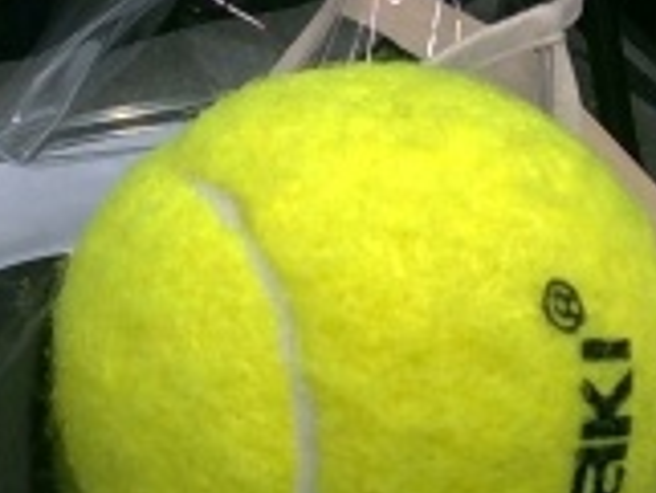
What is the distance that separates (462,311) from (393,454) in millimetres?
12

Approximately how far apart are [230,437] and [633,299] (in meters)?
0.036

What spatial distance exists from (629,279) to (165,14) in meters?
0.301

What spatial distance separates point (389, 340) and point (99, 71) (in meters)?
0.284

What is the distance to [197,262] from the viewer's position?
0.072 meters

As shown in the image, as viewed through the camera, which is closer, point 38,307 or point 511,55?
point 38,307

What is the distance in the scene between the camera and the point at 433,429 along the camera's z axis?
0.068 m

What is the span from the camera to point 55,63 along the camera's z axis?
290mm

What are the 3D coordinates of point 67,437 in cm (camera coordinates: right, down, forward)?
(-2.5, 1.8, 8.2)

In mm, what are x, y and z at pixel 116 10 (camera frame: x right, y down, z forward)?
(-68, -75, 281)

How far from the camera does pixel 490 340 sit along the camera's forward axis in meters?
0.069

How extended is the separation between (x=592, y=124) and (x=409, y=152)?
49.9 centimetres

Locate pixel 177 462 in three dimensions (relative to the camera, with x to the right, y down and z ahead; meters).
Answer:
(-0.012, 0.018, 0.071)

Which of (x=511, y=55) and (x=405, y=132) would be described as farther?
(x=511, y=55)

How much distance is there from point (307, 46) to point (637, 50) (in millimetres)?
1421

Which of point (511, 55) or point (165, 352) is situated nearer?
point (165, 352)

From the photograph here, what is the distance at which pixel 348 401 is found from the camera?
6.8cm

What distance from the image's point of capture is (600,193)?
8.0cm

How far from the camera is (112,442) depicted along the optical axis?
0.076 metres

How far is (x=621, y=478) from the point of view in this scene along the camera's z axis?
7.4 cm

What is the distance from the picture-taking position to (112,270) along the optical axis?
7.8 centimetres
